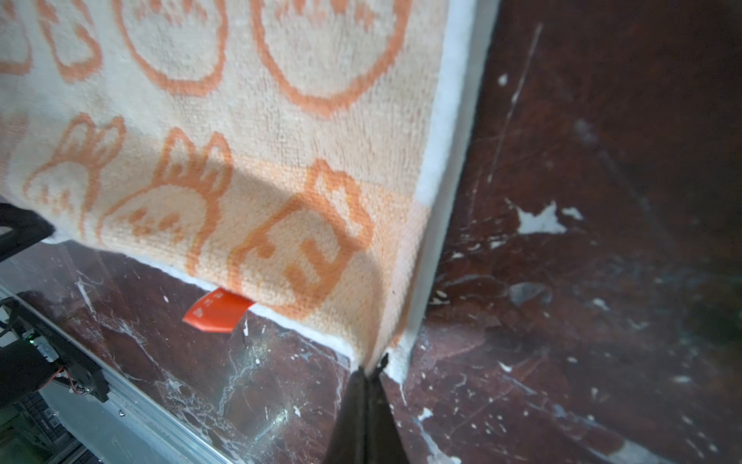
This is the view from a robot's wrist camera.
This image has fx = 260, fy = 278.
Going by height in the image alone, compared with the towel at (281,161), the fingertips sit lower.
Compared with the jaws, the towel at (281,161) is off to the left.
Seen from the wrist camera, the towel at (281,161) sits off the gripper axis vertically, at 6.7 centimetres up.
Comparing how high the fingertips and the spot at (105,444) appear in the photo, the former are higher.
